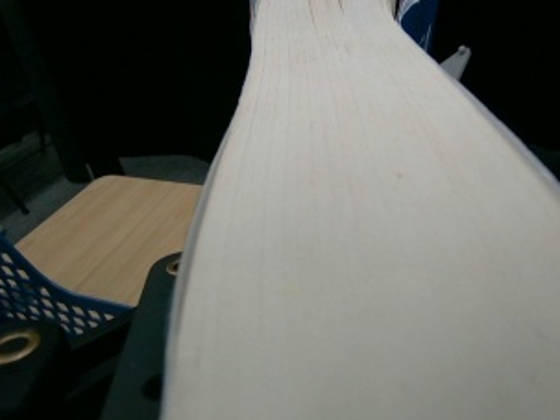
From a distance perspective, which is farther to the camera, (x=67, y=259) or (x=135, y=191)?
(x=135, y=191)

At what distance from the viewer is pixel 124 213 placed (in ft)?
1.92

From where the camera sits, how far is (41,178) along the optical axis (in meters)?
2.00

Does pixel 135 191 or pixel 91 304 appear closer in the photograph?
pixel 91 304

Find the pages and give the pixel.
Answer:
(398,232)

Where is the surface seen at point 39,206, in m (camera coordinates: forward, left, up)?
(1.823, 1.046, 0.016)

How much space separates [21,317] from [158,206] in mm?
225

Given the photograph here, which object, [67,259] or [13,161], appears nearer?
[67,259]

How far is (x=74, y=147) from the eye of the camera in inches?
59.38

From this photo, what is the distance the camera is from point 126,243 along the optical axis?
533 millimetres

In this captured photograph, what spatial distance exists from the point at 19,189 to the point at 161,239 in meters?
1.78

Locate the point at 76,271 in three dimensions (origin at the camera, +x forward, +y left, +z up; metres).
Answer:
(0.503, 0.246, -0.074)

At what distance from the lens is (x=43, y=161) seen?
2.14 m

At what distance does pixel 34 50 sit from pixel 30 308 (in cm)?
118.9

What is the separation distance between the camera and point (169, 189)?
623mm

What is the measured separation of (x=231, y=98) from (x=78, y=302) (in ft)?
3.43

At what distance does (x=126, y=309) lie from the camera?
32.9 cm

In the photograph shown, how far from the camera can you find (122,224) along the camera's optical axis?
56.6cm
